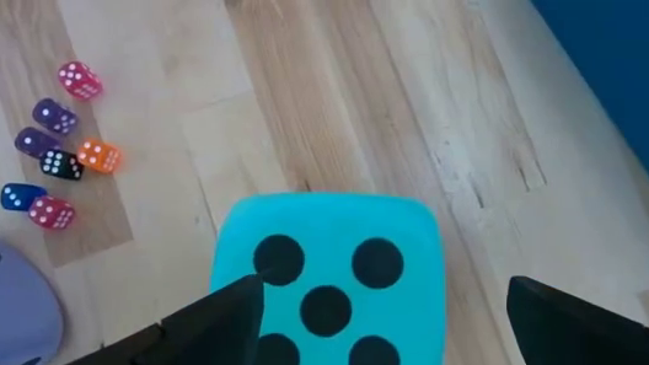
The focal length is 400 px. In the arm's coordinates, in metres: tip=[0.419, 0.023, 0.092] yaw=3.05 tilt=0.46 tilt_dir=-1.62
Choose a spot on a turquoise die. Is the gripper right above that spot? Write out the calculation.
Turquoise die: at (326, 309)
Where the gripper would land: (383, 285)
Gap right in the picture ≈ -0.018 m
Gap up in the picture ≈ -0.008 m
Picture right, in the arm's axes = (cos(yaw), sin(yaw)) = (cos(3.05), sin(3.05)) = (-0.996, 0.091)
Picture up, in the arm's axes = (-sin(yaw), cos(yaw)) = (-0.091, -0.996)
Move = gap right × picture right + gap up × picture up = -0.018 × (-0.996, 0.091) + (-0.008) × (-0.091, -0.996) = (0.019, 0.006) m
New position = tip + move = (0.419, 0.023) + (0.019, 0.006) = (0.438, 0.029) m
Distance to move = √(0.019² + 0.006²) = 0.01992 m
Lined up (within 0.02 m)? 0.01992 < 0.02, so yes
